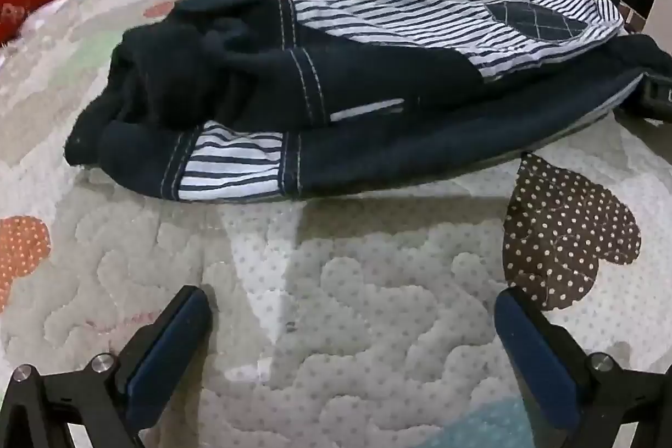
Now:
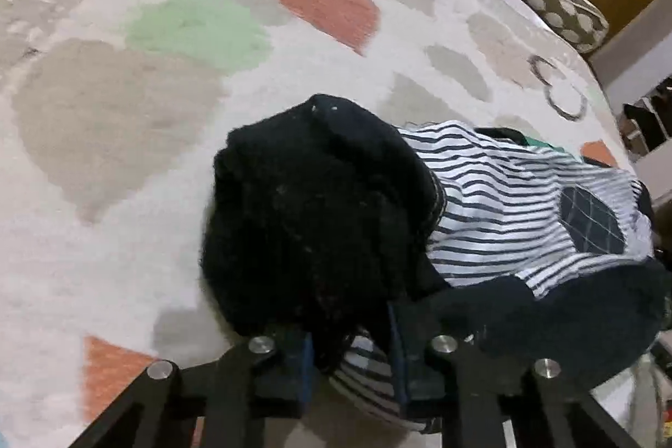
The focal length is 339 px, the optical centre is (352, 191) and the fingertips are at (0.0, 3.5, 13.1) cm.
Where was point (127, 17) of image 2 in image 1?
[50, 74]
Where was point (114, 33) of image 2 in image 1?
[43, 85]
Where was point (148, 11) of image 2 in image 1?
[62, 64]
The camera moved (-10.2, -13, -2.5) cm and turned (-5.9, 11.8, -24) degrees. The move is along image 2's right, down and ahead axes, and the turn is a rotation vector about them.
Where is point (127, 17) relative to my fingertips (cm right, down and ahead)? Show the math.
Match in image 1: (50, 74)
Lens distortion: too large to triangulate
Estimated depth ≈ 15.9 cm
Right of the camera ≈ -14.3 cm
Down from the camera ≈ -11.1 cm
Offset = (right, down, depth) - fingertips = (-14.3, -11.1, 15.9) - (0.0, 3.5, 13.1) = (-14.3, -14.6, 2.8) cm
Between the fingers? no
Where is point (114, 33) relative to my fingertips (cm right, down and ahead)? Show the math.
Match in image 1: (43, 85)
Lens distortion: too large to triangulate
Estimated depth ≈ 15.1 cm
Right of the camera ≈ -14.4 cm
Down from the camera ≈ -9.5 cm
Offset = (right, down, depth) - fingertips = (-14.4, -9.5, 15.1) - (0.0, 3.5, 13.1) = (-14.4, -13.0, 2.0) cm
Between the fingers? no
